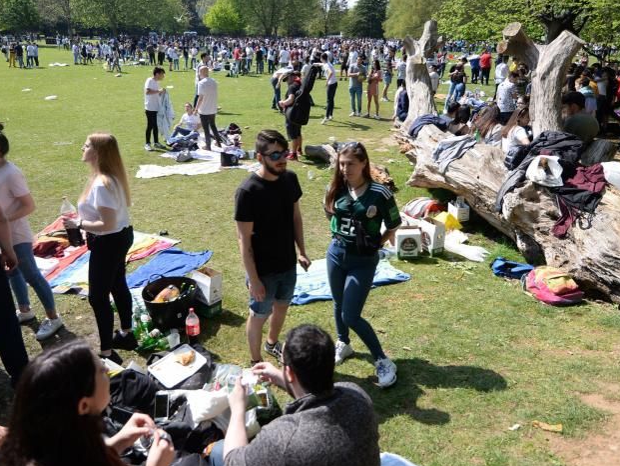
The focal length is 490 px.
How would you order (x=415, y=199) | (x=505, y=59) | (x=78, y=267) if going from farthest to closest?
(x=505, y=59)
(x=415, y=199)
(x=78, y=267)

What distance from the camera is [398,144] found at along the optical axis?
42.3 feet

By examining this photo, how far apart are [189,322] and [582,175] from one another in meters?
5.32

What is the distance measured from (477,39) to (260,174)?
16.0 metres

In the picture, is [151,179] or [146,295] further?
[151,179]

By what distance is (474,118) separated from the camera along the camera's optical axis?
1197 centimetres

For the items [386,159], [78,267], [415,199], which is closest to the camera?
[78,267]

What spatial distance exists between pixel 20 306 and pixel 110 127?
1005cm

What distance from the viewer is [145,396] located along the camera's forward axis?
3.80m

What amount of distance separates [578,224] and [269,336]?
405cm

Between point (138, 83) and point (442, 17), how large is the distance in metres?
14.6

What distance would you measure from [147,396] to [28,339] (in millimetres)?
1929

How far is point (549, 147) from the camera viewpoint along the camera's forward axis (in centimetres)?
712

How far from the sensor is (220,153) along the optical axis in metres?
11.3

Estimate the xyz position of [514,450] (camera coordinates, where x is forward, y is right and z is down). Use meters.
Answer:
(3.78, 1.47, 1.56)

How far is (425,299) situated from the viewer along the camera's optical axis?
5889 mm

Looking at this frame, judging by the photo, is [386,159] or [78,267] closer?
[78,267]

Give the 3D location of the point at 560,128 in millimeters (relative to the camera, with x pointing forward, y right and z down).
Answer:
(9322, 4606, -1950)

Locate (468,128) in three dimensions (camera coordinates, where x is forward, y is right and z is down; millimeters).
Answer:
(11240, 3549, -2373)

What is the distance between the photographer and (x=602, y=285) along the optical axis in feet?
19.0

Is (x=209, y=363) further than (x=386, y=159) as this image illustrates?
No

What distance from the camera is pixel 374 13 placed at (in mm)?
67718

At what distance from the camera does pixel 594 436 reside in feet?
12.9
